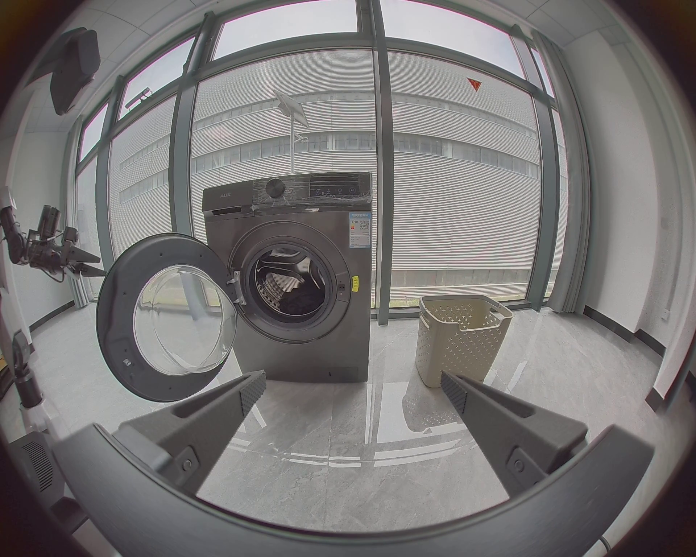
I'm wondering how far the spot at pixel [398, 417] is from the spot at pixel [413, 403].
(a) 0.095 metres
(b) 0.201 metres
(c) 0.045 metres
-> a
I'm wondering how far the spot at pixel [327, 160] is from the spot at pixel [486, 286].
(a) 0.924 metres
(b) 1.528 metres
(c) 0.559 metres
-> b
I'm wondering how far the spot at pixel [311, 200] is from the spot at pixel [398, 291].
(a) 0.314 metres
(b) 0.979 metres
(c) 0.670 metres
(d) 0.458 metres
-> b
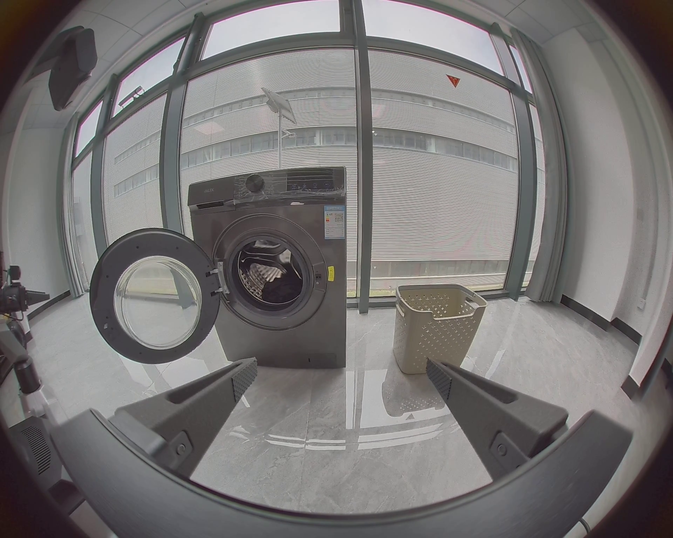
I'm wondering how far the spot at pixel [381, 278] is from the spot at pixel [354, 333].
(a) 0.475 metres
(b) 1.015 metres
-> a
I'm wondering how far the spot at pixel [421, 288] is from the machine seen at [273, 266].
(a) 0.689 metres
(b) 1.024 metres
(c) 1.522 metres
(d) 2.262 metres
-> a
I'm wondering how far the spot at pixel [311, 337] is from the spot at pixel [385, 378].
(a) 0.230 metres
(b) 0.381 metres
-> b
